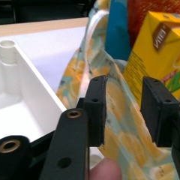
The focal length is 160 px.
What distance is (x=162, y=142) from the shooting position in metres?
0.08

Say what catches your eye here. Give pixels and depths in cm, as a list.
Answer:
- cloth bag (119, 124): 15.9 cm

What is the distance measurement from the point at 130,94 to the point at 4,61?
162mm

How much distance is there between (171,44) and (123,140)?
9.4 centimetres

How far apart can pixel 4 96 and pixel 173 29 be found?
0.764ft

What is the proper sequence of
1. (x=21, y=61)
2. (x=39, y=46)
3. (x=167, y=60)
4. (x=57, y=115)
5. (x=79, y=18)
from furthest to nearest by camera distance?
(x=79, y=18) → (x=39, y=46) → (x=21, y=61) → (x=57, y=115) → (x=167, y=60)

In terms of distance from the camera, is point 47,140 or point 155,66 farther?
point 155,66

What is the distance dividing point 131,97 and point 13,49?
15.2 cm

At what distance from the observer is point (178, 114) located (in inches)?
2.67

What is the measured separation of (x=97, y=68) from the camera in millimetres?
175

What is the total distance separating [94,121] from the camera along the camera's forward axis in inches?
3.12

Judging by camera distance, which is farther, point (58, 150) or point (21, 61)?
point (21, 61)

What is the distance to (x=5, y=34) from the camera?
1.283 ft

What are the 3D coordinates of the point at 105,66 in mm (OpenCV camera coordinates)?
(17, -25, 172)

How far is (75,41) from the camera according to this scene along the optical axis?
1.302 ft

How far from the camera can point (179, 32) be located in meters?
0.11

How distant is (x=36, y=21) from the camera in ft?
3.03

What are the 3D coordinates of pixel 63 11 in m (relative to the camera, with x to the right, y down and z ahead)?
(-0.165, -0.498, 1.065)
